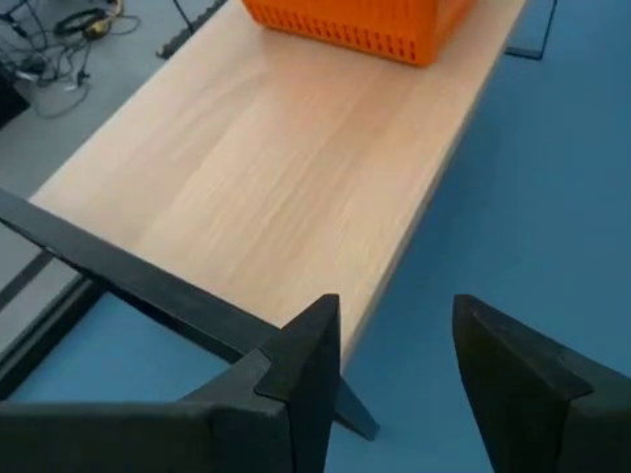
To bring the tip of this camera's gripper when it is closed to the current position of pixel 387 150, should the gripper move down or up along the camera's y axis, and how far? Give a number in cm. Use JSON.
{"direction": "up", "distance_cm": 6.3}

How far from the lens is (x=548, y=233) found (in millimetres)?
321

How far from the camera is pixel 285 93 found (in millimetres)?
248

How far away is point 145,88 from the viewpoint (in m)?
0.278

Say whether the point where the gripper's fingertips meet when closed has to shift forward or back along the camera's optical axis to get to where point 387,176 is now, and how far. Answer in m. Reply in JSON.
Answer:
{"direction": "forward", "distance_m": 0.093}

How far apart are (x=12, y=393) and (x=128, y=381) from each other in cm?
9.5

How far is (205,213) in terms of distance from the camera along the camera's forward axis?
214mm

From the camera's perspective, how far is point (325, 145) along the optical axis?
0.723ft

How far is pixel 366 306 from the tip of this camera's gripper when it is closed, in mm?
62

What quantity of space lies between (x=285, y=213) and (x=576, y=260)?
23.7 cm

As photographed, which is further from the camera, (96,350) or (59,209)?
(96,350)

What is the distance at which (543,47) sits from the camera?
16.88 inches

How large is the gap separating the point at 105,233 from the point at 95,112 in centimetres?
214.8

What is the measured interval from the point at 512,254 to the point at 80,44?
273.2 centimetres

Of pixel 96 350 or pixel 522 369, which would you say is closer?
pixel 522 369

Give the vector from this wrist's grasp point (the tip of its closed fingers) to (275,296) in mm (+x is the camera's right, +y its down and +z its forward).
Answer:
(-37, 5, 73)

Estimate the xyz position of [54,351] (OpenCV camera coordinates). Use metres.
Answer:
(-0.212, 0.094, 0.366)

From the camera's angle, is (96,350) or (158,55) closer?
(96,350)

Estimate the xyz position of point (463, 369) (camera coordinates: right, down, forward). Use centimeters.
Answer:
(3.4, 3.0, 9.3)

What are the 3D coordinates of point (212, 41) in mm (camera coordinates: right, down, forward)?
(-68, -130, 291)

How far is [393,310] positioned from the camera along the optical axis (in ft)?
1.044

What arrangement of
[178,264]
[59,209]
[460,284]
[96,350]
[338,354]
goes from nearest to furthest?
[338,354] < [178,264] < [59,209] < [460,284] < [96,350]

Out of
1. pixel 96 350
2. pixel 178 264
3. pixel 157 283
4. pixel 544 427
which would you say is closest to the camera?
pixel 544 427

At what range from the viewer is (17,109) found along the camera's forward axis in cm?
218.1

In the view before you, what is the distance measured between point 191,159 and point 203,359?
168 millimetres

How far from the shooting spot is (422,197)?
0.191 meters

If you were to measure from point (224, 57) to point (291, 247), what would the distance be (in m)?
0.155
